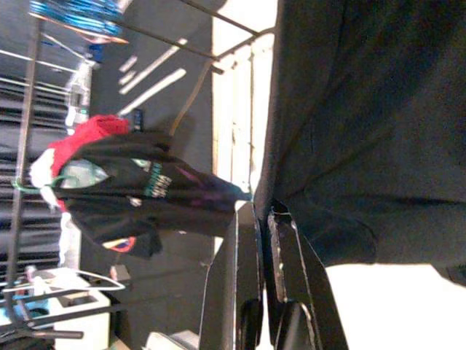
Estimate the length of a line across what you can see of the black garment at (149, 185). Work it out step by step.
Actual span: about 54.1 cm
Endpoints: (55, 192), (225, 181)
Span in pixels = sqrt((225 - 55)^2 + (192 - 181)^2) = 170 px
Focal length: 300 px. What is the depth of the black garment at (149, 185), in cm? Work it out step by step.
Depth = focal length * actual span / span in pixels = 300 * 54.1 / 170 = 95.5 cm
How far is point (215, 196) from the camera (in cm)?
102.7
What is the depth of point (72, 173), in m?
0.814
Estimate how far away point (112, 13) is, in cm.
77.5
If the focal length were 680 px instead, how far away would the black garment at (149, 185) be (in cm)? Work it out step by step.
Depth = focal length * actual span / span in pixels = 680 * 54.1 / 170 = 216.4 cm
